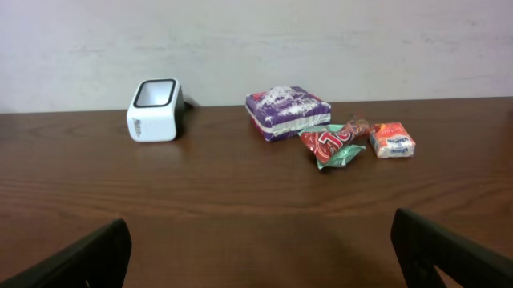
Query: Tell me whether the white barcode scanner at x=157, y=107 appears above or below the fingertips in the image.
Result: Above.
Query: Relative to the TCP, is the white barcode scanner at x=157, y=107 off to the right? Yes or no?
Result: No.
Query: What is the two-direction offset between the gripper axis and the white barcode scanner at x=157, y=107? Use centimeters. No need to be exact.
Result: 18cm to the left, 7cm down.
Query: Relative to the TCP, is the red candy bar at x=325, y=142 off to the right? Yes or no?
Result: Yes.
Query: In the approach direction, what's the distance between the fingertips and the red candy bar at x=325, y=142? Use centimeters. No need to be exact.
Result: About 25cm.
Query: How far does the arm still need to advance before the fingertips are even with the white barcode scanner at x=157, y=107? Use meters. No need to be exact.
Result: About 0.38m.
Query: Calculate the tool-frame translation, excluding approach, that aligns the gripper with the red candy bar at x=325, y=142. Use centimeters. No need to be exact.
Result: 9cm to the right, 7cm down.
